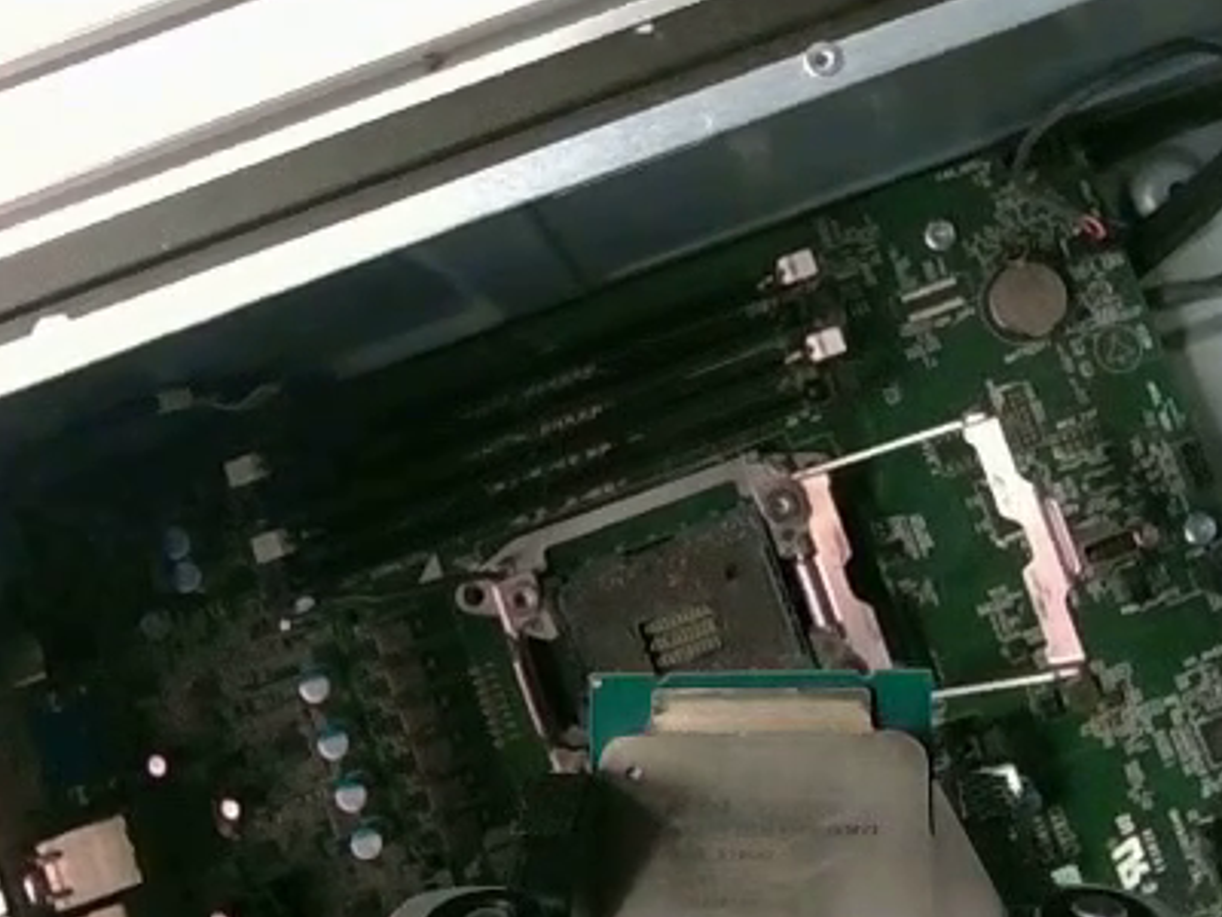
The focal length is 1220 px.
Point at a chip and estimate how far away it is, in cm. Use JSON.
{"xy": [762, 881], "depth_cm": 15.4}
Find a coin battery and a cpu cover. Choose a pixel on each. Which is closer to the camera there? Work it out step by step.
Coin battery: pixel (1028, 298), depth: about 31.1 cm
Cpu cover: pixel (1034, 530), depth: about 27.2 cm
Compare the depths: 27.2 < 31.1
Closer: cpu cover
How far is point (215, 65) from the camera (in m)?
0.351
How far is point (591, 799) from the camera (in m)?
0.152
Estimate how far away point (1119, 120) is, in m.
0.332
